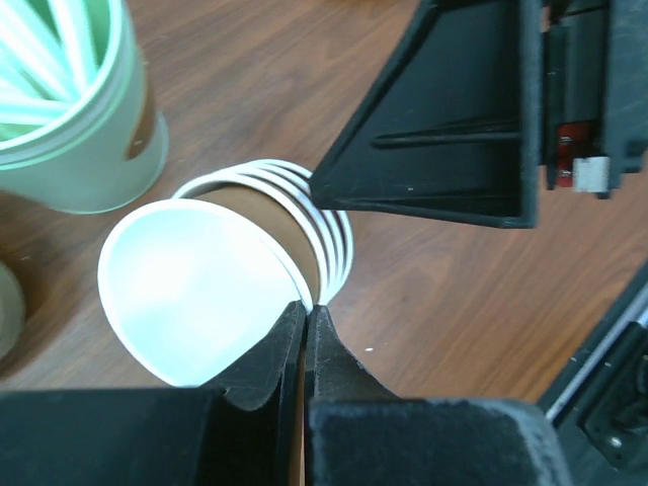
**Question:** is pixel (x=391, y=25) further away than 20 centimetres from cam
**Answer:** Yes

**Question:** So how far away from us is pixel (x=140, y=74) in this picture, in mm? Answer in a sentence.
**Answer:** From the viewpoint of this photo, pixel (x=140, y=74) is 177 millimetres away.

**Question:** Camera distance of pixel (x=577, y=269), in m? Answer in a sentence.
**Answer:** The depth of pixel (x=577, y=269) is 0.400 metres.

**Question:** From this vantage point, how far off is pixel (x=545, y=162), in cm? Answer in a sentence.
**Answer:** The range from the camera to pixel (x=545, y=162) is 11.9 centimetres.

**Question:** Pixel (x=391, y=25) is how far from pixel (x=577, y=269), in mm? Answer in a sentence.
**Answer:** A straight line from pixel (x=577, y=269) to pixel (x=391, y=25) would be 301 millimetres long.

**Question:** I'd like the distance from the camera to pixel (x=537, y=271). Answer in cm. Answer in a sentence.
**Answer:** Along the camera's viewing axis, pixel (x=537, y=271) is 38.4 centimetres out.

